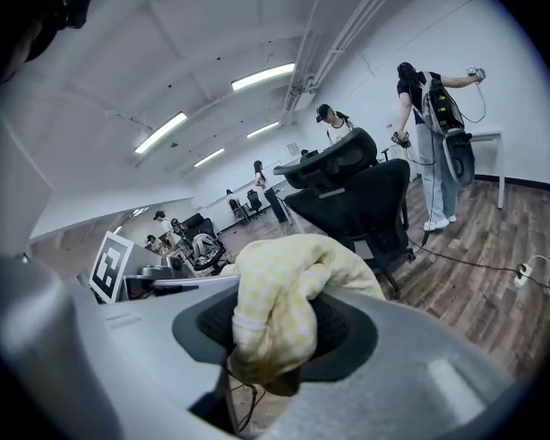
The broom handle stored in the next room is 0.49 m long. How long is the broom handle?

0.49 m

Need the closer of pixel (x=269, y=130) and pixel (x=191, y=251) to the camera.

pixel (x=191, y=251)

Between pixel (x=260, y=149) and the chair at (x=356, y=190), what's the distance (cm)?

530 centimetres

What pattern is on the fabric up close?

It has a pale yellow and white checked pattern.

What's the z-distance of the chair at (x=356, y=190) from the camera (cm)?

42 centimetres

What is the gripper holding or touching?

The gripper is touching a bunched-up piece of soft, light-coloured cloth.

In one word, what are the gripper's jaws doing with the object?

Grasping

